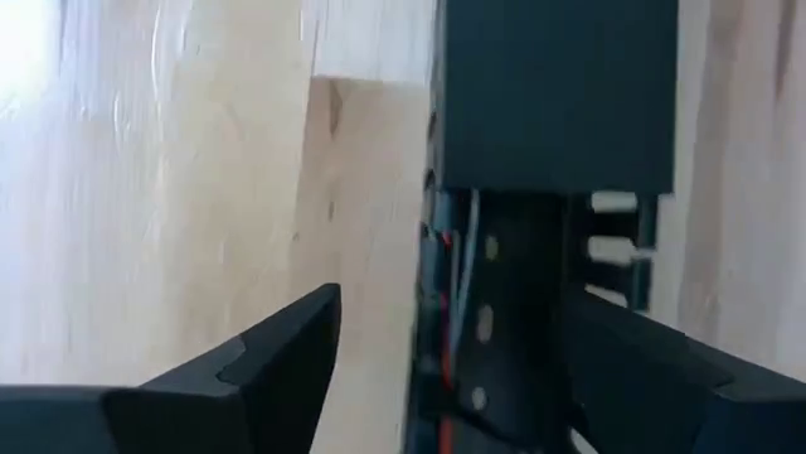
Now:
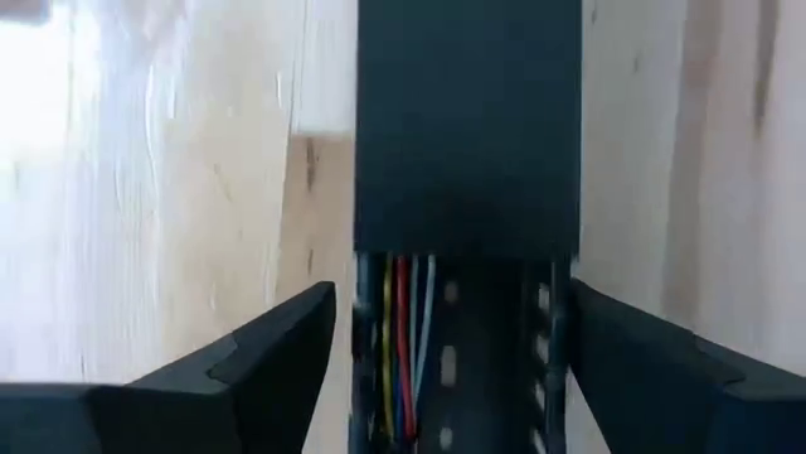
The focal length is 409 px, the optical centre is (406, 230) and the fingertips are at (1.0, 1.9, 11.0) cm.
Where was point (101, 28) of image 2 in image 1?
out of view
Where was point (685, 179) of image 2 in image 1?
[705, 146]
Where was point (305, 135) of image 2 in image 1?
[327, 77]
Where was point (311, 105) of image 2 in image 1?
[335, 44]
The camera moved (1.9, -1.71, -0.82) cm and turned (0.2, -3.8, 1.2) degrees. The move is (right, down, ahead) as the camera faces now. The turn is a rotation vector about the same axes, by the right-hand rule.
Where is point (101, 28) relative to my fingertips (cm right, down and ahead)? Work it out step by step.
Match in image 1: out of view, so can't triangulate
Depth by eye ≈ 15.9 cm
Right of the camera ≈ -12.0 cm
Down from the camera ≈ -8.0 cm
Offset = (right, down, depth) - fingertips = (-12.0, -8.0, 15.9) - (1.0, 1.9, 11.0) = (-13.0, -9.9, 4.9) cm
Between the fingers? no
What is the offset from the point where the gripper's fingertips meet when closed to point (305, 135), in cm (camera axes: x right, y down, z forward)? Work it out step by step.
Match in image 1: (327, 77)
Lens distortion: small
Without the rotation = (327, 77) rotated by (-0.2, 3.8, -1.2) degrees = (352, 82)
Shift in y = 82 - 135 = -53 px
Pixels from centre = 82 - 230 = -148 px
Depth = (focal length · move down - pixels from centre · move ahead) / shift = (409 · (-1.71) - (-148) · (-0.82)) / (-53) = (-699.39 - 121.36) / (-53) = -820.75 / (-53) = 15.5 cm
Right of the camera = (x - centre x) · depth / focal length = (305 - 406) · 15.5 / 409 = -3.8 cm
Down from the camera = (y - centre y) · depth / focal length = (135 - 230) · 15.5 / 409 = -3.6 cm
Offset = (right, down, depth) - fingertips = (-3.8, -3.6, 15.5) - (1.0, 1.9, 11.0) = (-4.8, -5.5, 4.5) cm
Between the fingers? no
